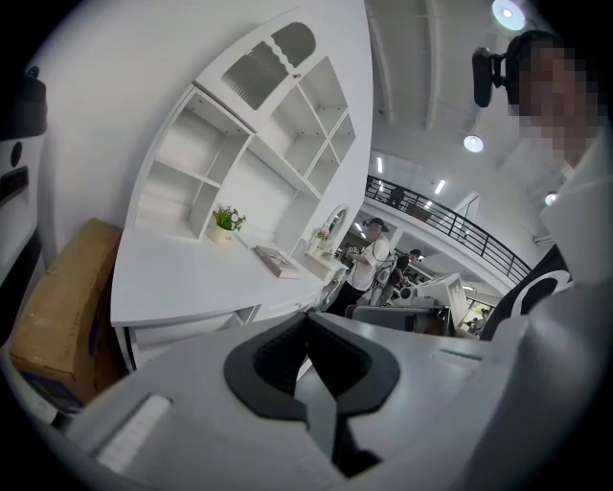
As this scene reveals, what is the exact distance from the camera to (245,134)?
0.492 m

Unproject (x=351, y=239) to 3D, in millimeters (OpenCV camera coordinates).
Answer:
(1529, -145, 4945)

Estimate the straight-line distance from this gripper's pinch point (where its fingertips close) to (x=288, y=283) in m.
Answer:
0.615

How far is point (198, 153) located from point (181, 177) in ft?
0.467

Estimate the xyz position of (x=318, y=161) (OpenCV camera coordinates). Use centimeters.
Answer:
(9.5, -71.1, 115.4)

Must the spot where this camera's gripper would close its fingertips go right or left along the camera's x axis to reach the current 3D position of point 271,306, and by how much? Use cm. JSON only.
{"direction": "left", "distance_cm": 14.8}

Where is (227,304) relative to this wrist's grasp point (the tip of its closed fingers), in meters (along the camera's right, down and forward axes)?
(-0.228, 0.115, 0.240)

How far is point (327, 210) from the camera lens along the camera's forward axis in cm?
182.6

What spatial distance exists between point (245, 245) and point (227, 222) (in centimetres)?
22.0

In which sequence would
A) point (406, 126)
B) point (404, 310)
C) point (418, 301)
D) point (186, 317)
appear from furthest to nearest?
1. point (406, 126)
2. point (186, 317)
3. point (418, 301)
4. point (404, 310)

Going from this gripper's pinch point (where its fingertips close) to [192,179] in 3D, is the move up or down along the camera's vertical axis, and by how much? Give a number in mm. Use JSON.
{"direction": "up", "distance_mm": 373}

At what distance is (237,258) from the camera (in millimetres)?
628

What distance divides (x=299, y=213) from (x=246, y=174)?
52.4cm

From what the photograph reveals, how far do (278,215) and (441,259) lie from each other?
530.8cm

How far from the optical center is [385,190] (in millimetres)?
4636

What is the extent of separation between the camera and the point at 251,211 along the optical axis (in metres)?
0.965

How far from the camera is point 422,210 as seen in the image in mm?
3893

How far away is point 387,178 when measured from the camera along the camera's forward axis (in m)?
4.686

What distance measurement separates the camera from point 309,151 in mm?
854

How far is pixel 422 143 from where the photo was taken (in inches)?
131.73

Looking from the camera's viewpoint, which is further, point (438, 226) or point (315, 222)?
point (438, 226)

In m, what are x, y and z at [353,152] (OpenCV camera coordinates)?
(0.594, -1.159, 1.627)

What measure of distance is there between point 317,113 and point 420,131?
16.408 feet

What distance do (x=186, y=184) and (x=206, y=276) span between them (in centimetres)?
51.7

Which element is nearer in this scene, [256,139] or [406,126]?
[256,139]

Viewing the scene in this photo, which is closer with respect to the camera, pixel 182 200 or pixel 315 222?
pixel 182 200

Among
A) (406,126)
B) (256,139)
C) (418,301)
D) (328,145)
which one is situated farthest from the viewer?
(406,126)
